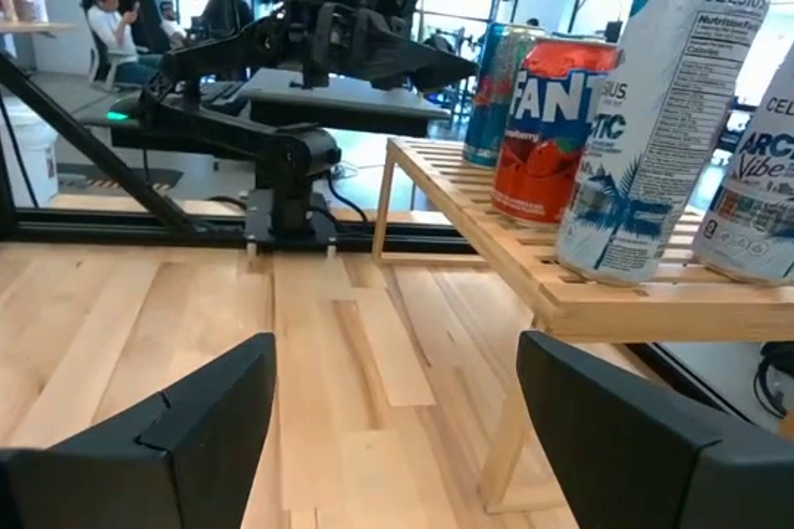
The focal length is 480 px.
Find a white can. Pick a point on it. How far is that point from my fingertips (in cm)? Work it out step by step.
Where the fingertips would meet: at (403, 348), depth: about 10.9 cm
White can: at (687, 41), depth: about 21.3 cm
Forward = object depth - fingertip depth = 21.3 - 10.9 = 10.4 cm
Right of the fingertips: about 14.0 cm
Down from the fingertips: about -12.1 cm
Total distance = sqrt(forward^2 + right^2 + down^2) = sqrt(10.4^2 + 14.0^2 + (-12.1)^2) = 21.2 cm
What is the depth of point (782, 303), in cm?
27.4
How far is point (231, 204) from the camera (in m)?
0.77
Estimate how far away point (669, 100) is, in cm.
22.5
